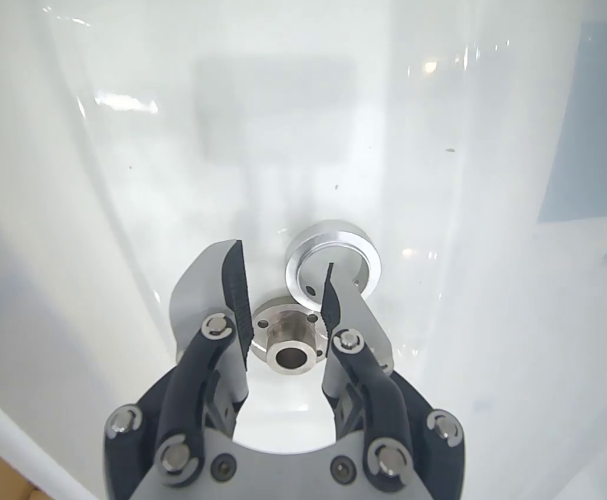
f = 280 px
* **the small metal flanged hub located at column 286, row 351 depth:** 17 cm
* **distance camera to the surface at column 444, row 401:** 22 cm
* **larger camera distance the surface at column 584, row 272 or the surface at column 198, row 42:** the surface at column 584, row 272
